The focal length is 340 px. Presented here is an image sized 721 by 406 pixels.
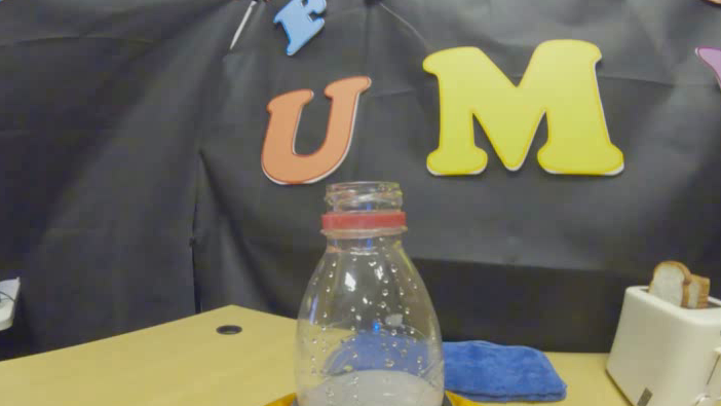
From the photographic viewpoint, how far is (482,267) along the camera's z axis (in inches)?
22.67

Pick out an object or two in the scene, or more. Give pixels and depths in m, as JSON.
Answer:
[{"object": "bottle", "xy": [369, 368], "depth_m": 0.100}]

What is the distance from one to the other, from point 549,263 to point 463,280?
16.6cm

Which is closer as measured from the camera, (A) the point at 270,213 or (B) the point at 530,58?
(B) the point at 530,58

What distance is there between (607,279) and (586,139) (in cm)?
27.8

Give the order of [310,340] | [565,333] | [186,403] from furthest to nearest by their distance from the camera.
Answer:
[565,333], [186,403], [310,340]

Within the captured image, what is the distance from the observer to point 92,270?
32.37 inches

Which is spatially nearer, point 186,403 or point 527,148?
point 186,403

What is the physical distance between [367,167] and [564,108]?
1.404 feet

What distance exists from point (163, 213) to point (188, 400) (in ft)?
2.435

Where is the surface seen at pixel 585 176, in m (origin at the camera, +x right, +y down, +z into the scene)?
(0.384, -0.076, 0.496)

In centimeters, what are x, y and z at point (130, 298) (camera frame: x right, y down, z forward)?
(-70.2, 27.9, 81.6)

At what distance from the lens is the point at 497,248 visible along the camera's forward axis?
22.34 inches

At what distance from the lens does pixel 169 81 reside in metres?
0.964

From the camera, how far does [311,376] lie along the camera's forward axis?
0.105 m

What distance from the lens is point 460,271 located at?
23.54 inches

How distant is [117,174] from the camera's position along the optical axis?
0.895 meters

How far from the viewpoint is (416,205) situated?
0.665 m
